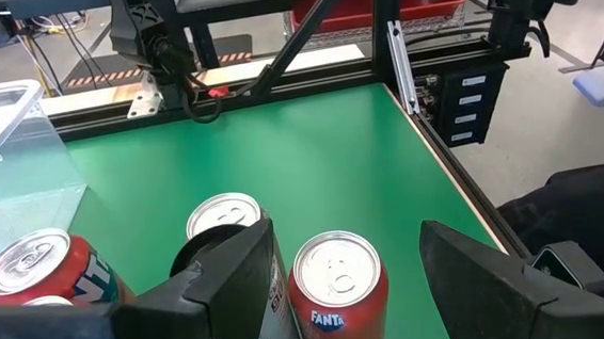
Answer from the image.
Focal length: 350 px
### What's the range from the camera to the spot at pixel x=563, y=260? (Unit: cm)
~26.6 cm

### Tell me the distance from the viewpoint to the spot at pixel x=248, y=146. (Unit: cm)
~51.9 cm

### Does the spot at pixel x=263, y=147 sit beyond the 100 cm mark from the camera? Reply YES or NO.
NO

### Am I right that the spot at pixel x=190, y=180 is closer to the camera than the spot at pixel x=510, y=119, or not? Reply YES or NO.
YES

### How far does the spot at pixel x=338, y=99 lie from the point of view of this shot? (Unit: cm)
~58.5 cm

